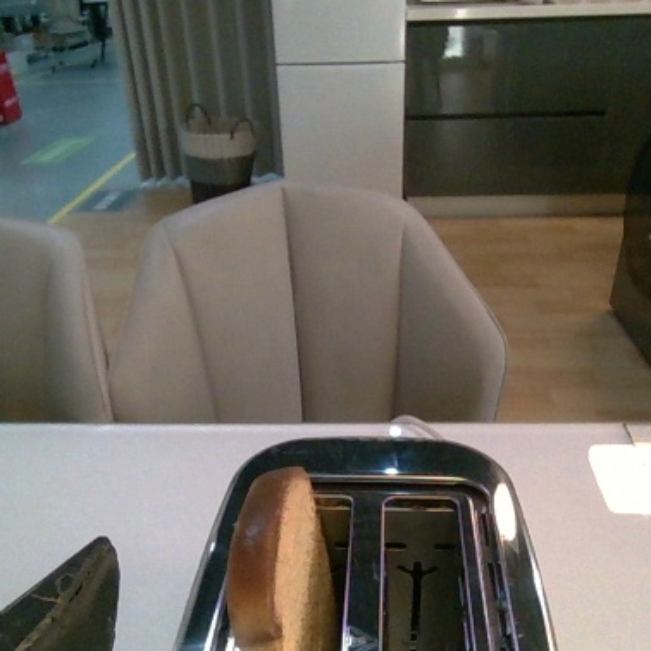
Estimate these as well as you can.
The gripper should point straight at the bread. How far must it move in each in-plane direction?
2.9 centimetres to the left; 11.4 centimetres down

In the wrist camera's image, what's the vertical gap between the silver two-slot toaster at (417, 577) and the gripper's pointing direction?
18.8 centimetres down

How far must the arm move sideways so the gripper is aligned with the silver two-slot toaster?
3.1 centimetres to the right

